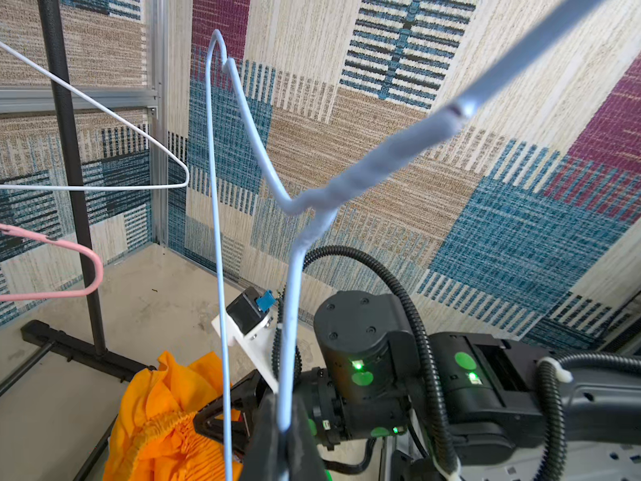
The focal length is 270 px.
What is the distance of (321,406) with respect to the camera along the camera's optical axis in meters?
0.245

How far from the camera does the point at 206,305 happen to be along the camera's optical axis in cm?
59.1

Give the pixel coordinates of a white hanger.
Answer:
(81, 187)

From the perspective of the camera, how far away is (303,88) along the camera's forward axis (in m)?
0.504

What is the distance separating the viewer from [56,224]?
0.503 m

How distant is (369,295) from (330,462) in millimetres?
205

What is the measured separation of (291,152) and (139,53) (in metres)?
0.394

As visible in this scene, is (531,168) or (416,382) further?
(531,168)

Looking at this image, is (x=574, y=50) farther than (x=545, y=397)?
Yes

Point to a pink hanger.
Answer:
[97,267]

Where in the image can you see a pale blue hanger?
(371,163)

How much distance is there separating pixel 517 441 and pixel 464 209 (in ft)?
1.223

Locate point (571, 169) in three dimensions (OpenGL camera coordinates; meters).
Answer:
(0.378, 0.102, -0.463)

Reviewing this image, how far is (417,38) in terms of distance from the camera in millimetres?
433

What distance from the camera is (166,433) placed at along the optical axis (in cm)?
28.4

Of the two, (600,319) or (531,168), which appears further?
(600,319)

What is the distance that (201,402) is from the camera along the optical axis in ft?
1.043

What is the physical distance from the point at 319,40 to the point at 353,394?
0.505m

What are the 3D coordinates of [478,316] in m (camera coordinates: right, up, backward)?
(0.323, -0.148, -0.613)

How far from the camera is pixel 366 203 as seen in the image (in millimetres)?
562
